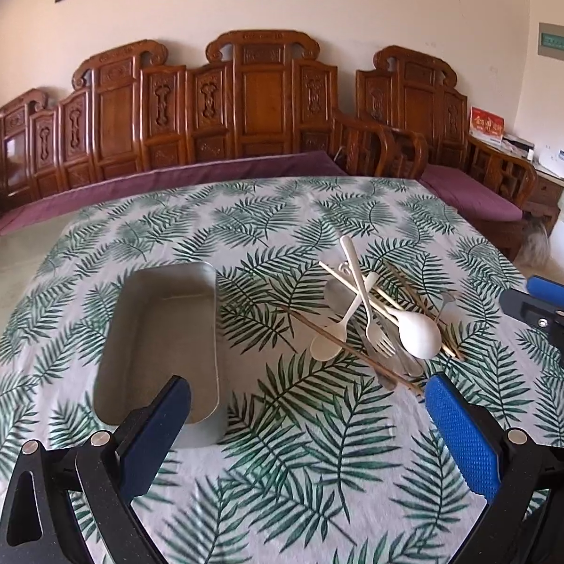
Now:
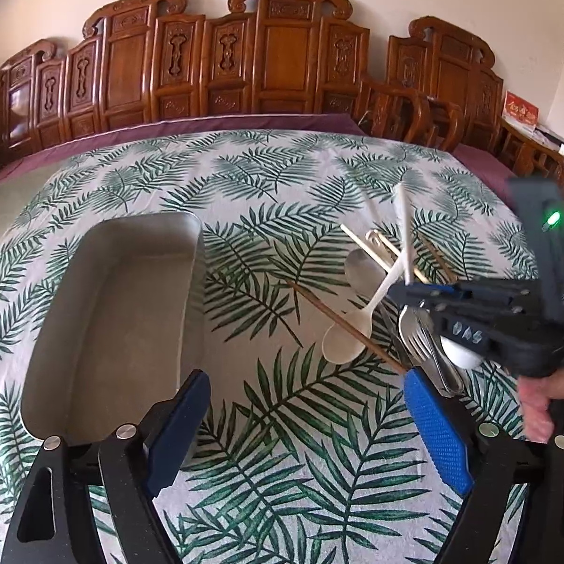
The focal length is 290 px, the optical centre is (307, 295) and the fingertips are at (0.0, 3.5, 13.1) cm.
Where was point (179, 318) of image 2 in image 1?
[211, 343]
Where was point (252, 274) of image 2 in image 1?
[255, 305]
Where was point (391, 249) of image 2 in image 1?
[359, 275]
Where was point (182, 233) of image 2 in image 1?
[201, 278]
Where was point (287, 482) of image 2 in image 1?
[294, 444]
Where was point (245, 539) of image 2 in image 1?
[267, 489]
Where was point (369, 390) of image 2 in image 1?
[348, 379]
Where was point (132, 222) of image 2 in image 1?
[159, 271]
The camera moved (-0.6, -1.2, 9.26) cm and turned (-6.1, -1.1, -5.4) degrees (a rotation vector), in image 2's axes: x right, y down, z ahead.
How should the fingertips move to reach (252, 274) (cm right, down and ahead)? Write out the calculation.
Match in image 1: (255, 305)
Lens distortion: small
Without the rotation = (255, 305) rotated by (6.1, 1.1, 5.4) degrees = (261, 269)
Disparity in x = 261 - 252 = 9 px, too small to triangulate
Estimated depth ≈ 27.1 cm
Right of the camera = (x - centre x) * depth / focal length = (252 - 307) * 27.1 / 290 = -5.1 cm
Down from the camera = (y - centre y) * depth / focal length = (274 - 295) * 27.1 / 290 = -2.0 cm
Offset = (right, down, depth) - fingertips = (-5.1, -2.0, 27.1) - (0.0, 3.5, 13.1) = (-5.1, -5.5, 14.0) cm
Between the fingers? no
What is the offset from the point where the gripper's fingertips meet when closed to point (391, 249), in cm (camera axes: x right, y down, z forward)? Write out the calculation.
Match in image 1: (359, 275)
Lens distortion: too large to triangulate
Estimated depth ≈ 28.9 cm
Right of the camera ≈ 8.6 cm
Down from the camera ≈ -4.7 cm
Offset = (right, down, depth) - fingertips = (8.6, -4.7, 28.9) - (0.0, 3.5, 13.1) = (8.6, -8.2, 15.8) cm
Between the fingers? no
